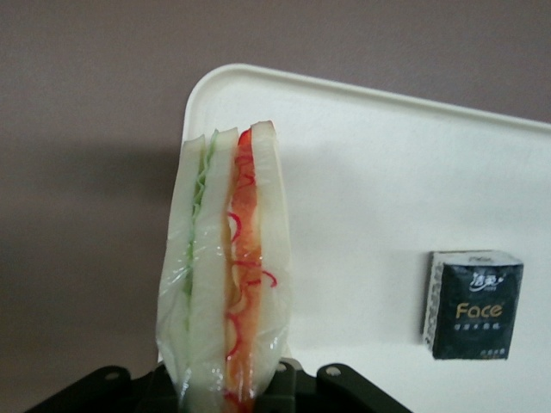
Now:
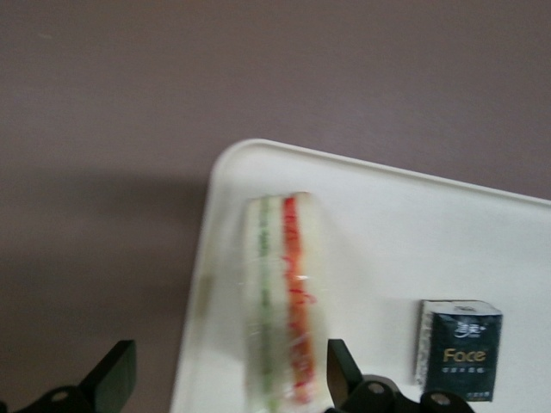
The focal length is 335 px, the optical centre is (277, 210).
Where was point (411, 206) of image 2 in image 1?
[419, 143]
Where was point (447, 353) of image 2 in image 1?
[460, 308]
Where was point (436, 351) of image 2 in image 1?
[447, 307]
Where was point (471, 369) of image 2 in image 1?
[486, 325]
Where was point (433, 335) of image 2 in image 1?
[444, 289]
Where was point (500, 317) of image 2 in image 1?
[520, 266]
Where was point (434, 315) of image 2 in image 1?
[445, 267]
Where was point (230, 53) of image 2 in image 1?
out of view
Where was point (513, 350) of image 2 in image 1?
[532, 304]
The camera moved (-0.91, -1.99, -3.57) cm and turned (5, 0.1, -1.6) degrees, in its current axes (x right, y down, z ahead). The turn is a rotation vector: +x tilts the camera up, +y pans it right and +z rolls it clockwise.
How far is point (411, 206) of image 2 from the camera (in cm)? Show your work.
Match in image 1: (419, 143)
Lens distortion: small
With the camera's turn undone = (419, 143) rotated by (-5, -0.1, 1.6) degrees = (418, 177)
Disparity in y = 177 - 206 = -29 px
Pixels from centre = 177 - 210 = -33 px
Depth = (focal length × move down - pixels from centre × move ahead) / disparity = (335 × (-1.99) - (-33) × (-3.57)) / (-29) = (-666.65 - 117.81) / (-29) = -784.46 / (-29) = 27.1 cm
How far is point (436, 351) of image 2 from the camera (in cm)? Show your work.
Match in image 1: (447, 307)
Lens distortion: small
With the camera's turn undone = (447, 307) rotated by (-5, -0.1, 1.6) degrees = (448, 344)
Disparity in x = 448 - 436 = 12 px
Pixels from centre = 448 - 277 = 171 px
Depth = (focal length × move right - pixels from centre × move ahead) / disparity = (335 × (-0.91) - 171 × (-3.57)) / 12 = (-304.85 - (-610.47)) / 12 = 305.62 / 12 = 25.5 cm
